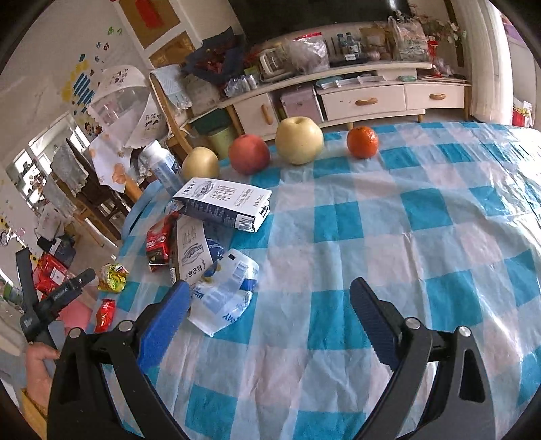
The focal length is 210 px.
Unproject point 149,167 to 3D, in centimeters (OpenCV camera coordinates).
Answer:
(-25.6, -12.0, 37.0)

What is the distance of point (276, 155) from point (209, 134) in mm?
1280

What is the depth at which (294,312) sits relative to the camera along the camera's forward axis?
0.181 m

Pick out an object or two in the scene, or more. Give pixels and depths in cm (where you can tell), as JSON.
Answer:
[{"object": "blue checked tablecloth", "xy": [422, 209], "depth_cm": 19.4}, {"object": "white bottle", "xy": [163, 167], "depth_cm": 37.8}, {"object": "orange", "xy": [362, 142], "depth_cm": 26.9}, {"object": "clear plastic wrapper", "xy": [224, 292]}, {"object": "apple", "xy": [249, 154], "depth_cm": 33.7}, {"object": "red bag", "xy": [158, 237], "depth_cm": 29.5}]

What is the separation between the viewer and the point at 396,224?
198mm

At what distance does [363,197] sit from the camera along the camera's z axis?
0.240m

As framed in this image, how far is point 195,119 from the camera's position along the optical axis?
4.337ft

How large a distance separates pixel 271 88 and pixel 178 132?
677mm

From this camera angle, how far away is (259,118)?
1234 mm

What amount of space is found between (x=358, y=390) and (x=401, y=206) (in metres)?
0.197

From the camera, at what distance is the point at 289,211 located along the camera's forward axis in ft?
0.890

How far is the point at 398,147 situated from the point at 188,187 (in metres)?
0.334

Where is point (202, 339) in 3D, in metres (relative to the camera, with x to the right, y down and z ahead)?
(-0.075, 0.123, 0.190)

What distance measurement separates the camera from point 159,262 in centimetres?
27.5

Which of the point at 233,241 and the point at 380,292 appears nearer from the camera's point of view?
the point at 380,292

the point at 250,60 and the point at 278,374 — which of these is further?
the point at 250,60

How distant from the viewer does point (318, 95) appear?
3.514 ft

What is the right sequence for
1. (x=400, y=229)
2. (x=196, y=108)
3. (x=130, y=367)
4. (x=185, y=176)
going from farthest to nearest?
(x=196, y=108) → (x=185, y=176) → (x=400, y=229) → (x=130, y=367)
